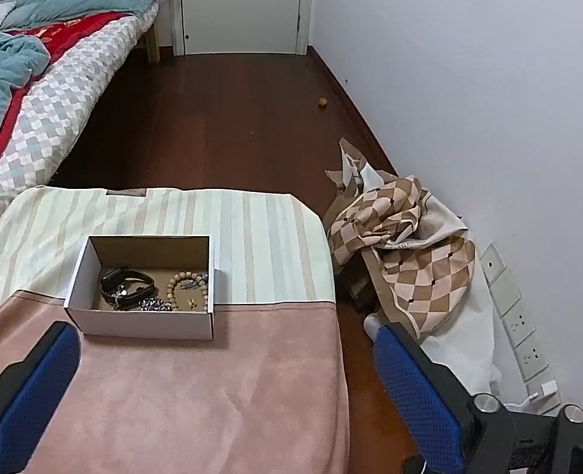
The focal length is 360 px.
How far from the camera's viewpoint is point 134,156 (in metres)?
1.39

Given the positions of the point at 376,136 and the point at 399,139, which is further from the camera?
the point at 376,136

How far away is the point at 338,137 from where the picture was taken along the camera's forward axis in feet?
5.41

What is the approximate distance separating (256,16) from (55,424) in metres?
2.44

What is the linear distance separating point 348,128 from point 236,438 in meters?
1.58

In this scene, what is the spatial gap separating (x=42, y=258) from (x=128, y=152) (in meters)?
1.05

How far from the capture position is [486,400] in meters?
0.08

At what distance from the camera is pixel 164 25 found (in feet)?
6.60

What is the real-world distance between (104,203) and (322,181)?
3.174 ft

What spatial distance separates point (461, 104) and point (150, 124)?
1.34 m

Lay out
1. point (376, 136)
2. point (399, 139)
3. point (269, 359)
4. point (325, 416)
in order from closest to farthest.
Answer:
1. point (325, 416)
2. point (269, 359)
3. point (399, 139)
4. point (376, 136)

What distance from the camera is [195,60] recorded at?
2.15 metres

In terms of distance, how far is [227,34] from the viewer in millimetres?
2158

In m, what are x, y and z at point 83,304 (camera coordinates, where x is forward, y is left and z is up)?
(0.414, 0.268, -0.093)

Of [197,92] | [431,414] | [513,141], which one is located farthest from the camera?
[197,92]

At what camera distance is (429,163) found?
1.13 metres

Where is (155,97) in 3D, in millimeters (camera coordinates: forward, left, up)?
(1743, 706, 748)

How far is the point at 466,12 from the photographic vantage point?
30.43 inches

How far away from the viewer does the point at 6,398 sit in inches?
2.34

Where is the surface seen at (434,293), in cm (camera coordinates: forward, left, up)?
(82.6, -34.8, -13.5)

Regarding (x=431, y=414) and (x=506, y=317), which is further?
(x=506, y=317)

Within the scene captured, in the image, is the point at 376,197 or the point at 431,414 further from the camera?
the point at 376,197

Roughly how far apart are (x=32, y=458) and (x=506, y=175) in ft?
3.40
